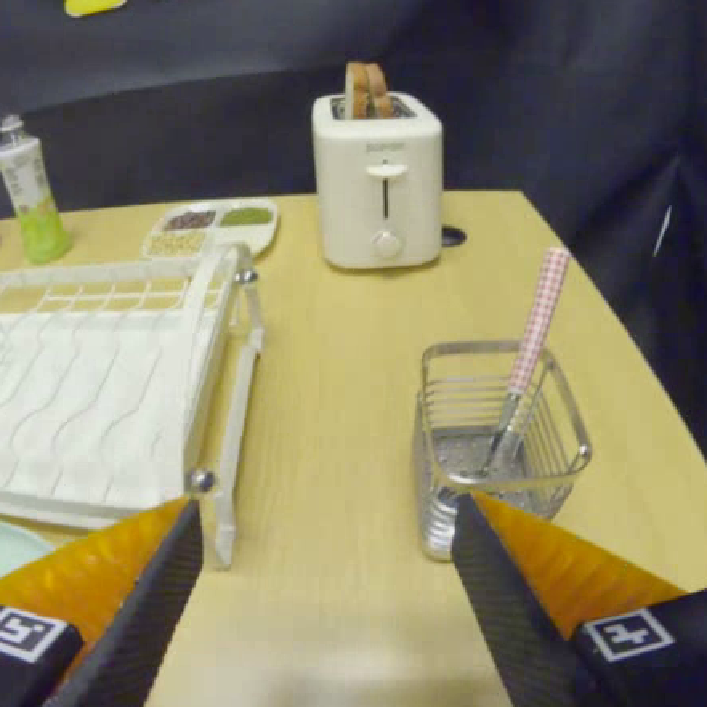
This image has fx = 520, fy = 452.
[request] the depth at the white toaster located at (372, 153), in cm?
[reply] Its depth is about 43.8cm.
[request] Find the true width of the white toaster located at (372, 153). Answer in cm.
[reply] Maybe 11.6cm.
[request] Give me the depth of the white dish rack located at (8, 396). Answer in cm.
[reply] Roughly 35.0cm from the viewpoint.
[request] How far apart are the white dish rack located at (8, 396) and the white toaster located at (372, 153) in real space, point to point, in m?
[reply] approx 0.390m
